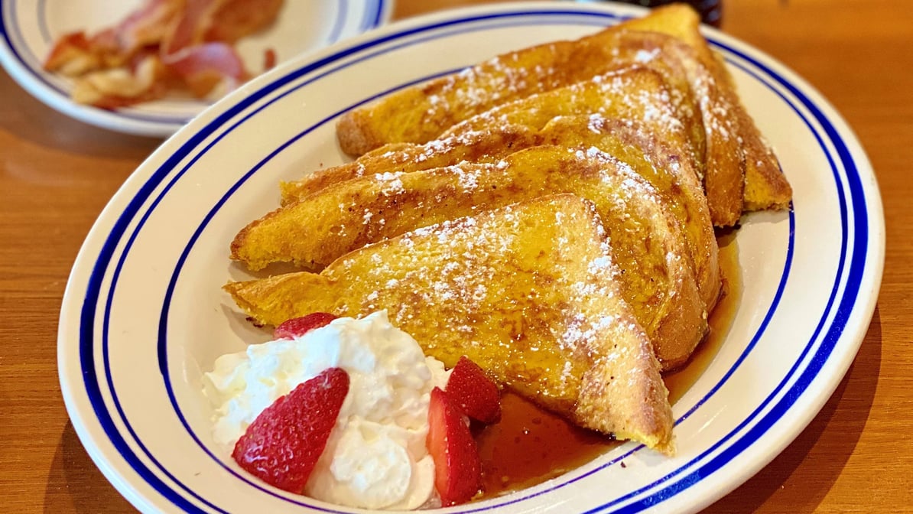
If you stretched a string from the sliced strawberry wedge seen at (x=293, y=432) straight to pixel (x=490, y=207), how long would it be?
It's about 10.1 centimetres.
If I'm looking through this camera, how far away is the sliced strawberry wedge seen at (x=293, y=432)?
I'd say 29.7 centimetres.
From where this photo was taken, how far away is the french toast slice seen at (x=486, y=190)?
Its depth is about 35.6 centimetres.
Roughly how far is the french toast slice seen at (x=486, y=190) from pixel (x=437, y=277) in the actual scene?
I'd say 3.6 centimetres.
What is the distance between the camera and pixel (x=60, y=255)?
About 40.1 centimetres from the camera.
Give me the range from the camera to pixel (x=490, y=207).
It's roughly 35.7 centimetres from the lens.
